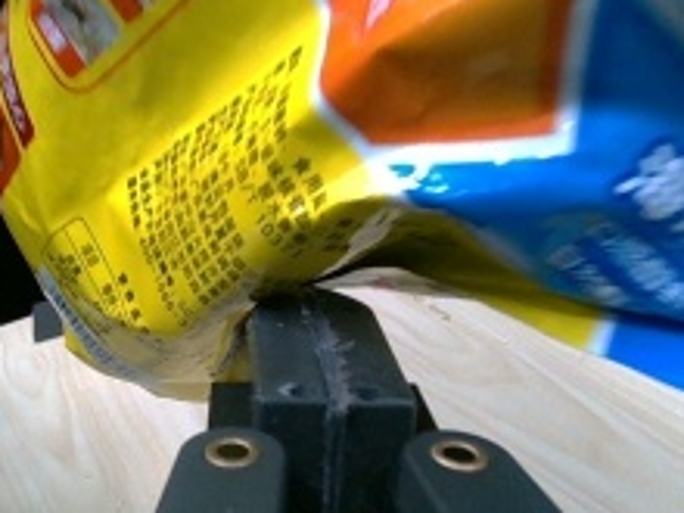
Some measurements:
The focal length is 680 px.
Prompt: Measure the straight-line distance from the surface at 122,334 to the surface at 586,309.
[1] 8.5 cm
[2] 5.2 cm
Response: 1

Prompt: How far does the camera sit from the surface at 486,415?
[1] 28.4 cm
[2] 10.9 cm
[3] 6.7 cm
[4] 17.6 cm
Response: 1

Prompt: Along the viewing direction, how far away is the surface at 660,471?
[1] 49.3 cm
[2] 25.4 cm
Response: 2

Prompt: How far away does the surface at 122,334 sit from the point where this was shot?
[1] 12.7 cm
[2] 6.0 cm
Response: 1

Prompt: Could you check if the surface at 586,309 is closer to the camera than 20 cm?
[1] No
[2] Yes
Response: 2

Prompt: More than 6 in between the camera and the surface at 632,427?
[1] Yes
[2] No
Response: 1

